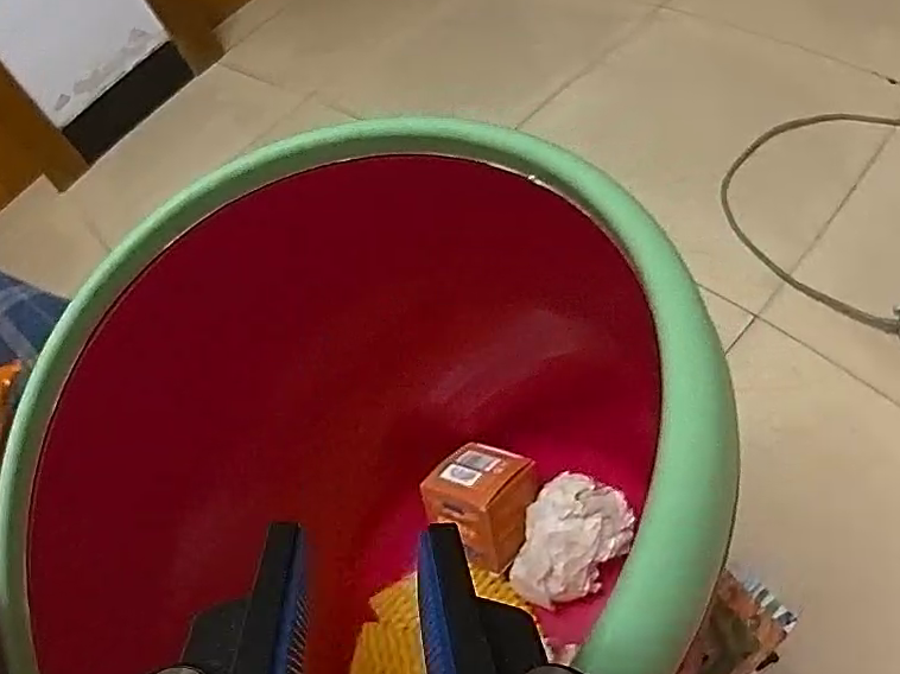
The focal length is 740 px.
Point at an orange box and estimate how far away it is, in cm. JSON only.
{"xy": [485, 488], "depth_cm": 36.8}
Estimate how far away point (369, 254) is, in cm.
28.6
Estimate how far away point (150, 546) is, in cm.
29.9
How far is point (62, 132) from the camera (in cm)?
162.4
